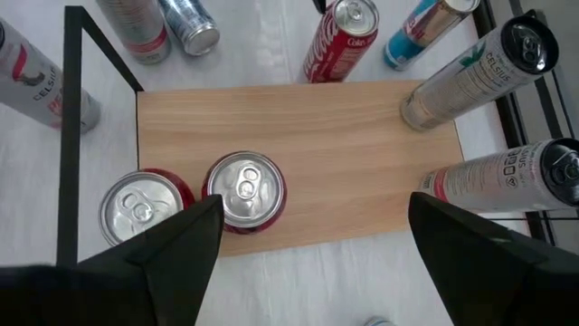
Input: If I draw an arrow from the gripper to the Coke can @ [244, 177], does it point right or left? Format: JSON
Output: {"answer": "left"}
Input: Which is horizontally closer to the right edge of the image, the blue-and-silver can @ [437, 14] or the red can @ [346, 33]? Format: JSON
Output: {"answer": "the blue-and-silver can"}
Input: For someone facing the camera, would it be right to tell them the red can @ [346, 33] is on their left compared to the blue-and-silver can @ [437, 14]? Format: JSON
Output: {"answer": "no"}
